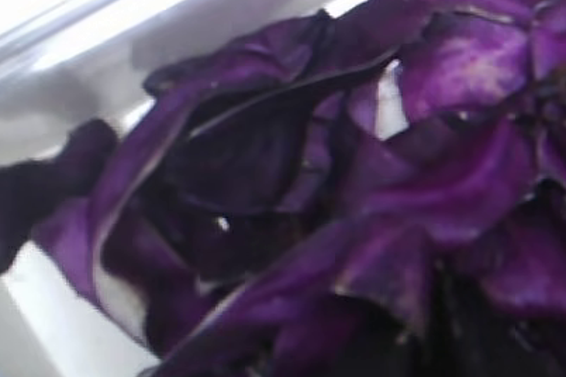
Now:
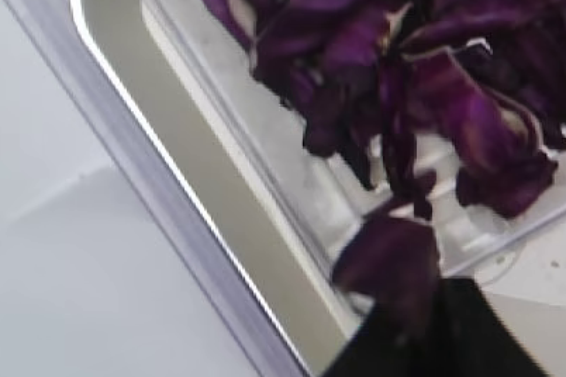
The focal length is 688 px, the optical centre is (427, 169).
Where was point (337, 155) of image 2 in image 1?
out of view
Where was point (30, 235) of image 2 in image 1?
out of view
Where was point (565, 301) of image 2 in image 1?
out of view
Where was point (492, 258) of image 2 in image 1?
out of view
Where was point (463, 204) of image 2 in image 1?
out of view
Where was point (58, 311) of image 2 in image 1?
out of view
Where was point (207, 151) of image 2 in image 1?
out of view
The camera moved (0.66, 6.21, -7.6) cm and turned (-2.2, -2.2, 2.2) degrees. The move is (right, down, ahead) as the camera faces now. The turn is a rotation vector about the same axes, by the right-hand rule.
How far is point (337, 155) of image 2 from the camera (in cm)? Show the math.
Same point in image 1: out of view, so can't triangulate
Depth ~ 22.5 cm
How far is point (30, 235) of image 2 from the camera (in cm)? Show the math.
Same point in image 1: out of view, so can't triangulate
Depth ~ 22.9 cm
